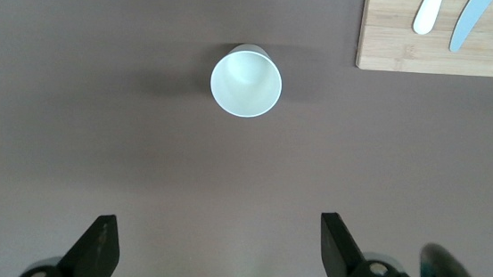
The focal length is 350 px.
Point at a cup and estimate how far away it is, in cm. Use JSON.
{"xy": [246, 78], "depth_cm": 44.0}
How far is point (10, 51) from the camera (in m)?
0.458
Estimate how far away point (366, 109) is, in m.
0.464
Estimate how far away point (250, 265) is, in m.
0.569
